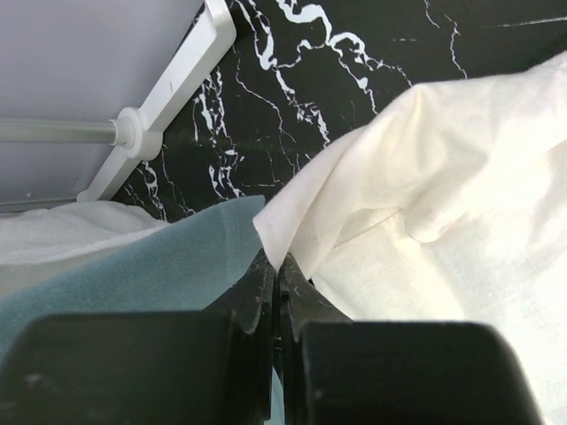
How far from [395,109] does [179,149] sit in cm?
26.8

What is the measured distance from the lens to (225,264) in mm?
170

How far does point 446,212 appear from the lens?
0.171m

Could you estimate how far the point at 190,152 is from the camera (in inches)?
13.90

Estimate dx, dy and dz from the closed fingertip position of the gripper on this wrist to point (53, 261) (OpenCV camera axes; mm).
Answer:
(-106, 2, 10)

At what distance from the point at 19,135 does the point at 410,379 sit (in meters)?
0.367

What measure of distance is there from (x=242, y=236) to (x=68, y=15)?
0.252m

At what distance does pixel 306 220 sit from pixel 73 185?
436 millimetres

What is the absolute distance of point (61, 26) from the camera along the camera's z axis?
11.00 inches

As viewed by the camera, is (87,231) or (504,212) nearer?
(504,212)

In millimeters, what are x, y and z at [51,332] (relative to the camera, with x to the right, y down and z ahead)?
(-22, 11, 33)

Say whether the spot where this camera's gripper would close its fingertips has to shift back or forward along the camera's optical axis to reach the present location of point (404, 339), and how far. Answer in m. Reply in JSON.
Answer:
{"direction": "back", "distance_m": 0.114}

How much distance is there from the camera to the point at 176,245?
154 millimetres

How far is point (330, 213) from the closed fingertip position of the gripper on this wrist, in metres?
0.033

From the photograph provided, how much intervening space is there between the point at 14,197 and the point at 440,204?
1.633ft

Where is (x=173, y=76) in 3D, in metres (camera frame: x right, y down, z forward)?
(-0.106, -0.133, 0.327)

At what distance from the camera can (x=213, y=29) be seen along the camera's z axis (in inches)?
11.07

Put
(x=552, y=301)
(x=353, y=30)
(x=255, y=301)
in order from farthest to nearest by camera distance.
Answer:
(x=353, y=30), (x=552, y=301), (x=255, y=301)

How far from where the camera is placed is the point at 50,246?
0.315 meters

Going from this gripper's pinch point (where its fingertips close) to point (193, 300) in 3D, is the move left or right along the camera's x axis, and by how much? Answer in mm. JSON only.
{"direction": "left", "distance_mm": 41}

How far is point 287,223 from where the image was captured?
15.5 centimetres

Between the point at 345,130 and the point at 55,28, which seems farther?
the point at 55,28

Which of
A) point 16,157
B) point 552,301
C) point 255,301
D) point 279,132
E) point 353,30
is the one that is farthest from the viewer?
point 16,157

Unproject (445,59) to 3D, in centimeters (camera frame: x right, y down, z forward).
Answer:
(8.9, -8.7, 19.0)

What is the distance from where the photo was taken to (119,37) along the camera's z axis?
1.023ft

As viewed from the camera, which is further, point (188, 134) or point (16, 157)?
point (16, 157)

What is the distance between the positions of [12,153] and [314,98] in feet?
1.133
